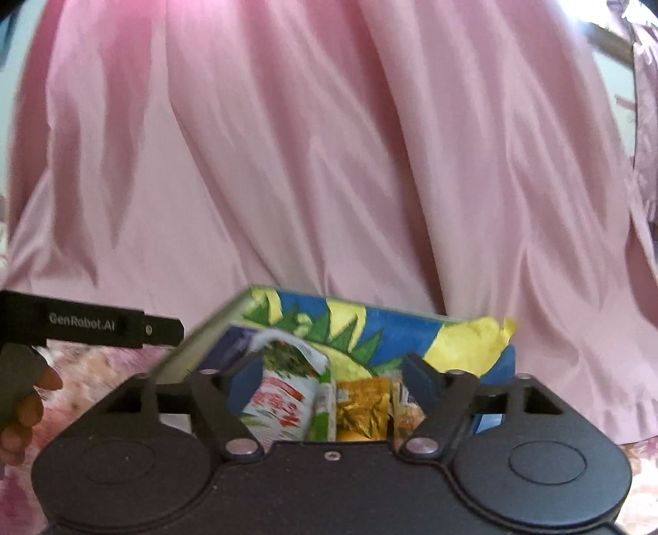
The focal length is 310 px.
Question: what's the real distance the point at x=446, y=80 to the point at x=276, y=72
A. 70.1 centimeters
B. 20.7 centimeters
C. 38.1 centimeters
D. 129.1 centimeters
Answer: B.

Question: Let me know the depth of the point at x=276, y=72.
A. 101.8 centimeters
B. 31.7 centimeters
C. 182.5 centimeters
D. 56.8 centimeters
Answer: B.

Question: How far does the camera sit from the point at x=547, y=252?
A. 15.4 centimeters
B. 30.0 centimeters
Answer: B.

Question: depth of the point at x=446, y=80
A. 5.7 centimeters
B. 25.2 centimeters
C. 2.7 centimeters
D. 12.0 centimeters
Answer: B.

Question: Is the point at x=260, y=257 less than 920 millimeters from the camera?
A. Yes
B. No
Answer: A.

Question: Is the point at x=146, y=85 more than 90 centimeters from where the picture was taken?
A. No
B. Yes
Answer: A.

